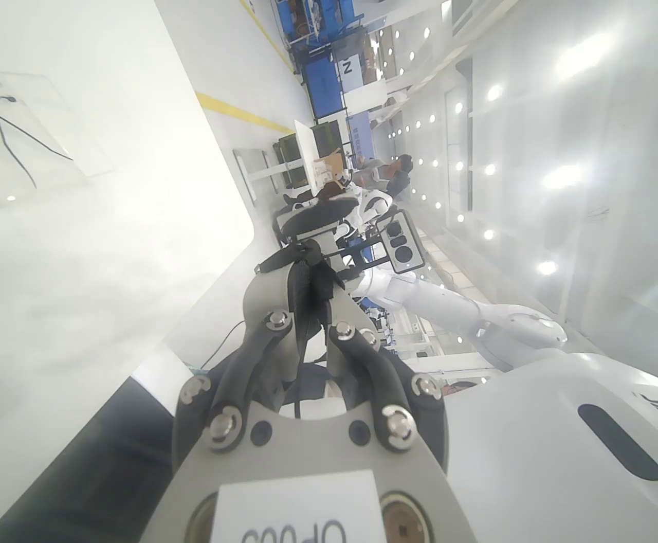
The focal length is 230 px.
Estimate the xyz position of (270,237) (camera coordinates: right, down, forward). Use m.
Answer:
(-0.460, -0.326, 2.289)

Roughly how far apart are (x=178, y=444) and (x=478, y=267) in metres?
6.618

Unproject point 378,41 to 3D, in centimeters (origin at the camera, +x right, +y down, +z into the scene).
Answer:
(146.6, -544.0, 546.3)

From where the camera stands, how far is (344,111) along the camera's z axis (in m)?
5.199

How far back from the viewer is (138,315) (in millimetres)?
315

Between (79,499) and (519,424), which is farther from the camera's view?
(79,499)

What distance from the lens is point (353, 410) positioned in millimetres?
67

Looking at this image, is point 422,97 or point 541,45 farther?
point 422,97

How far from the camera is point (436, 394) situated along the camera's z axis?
6.9 cm

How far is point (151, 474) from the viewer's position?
519 mm

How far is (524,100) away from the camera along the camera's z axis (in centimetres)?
386.6

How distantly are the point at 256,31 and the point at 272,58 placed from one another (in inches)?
19.37

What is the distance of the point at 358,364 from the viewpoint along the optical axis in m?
0.079

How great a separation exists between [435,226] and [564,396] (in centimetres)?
693.2

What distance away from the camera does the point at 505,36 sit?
3939mm

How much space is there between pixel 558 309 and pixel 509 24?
4.953 m

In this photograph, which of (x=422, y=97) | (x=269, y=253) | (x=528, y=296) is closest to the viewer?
(x=269, y=253)

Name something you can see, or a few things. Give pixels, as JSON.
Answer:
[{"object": "tie", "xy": [285, 259]}]
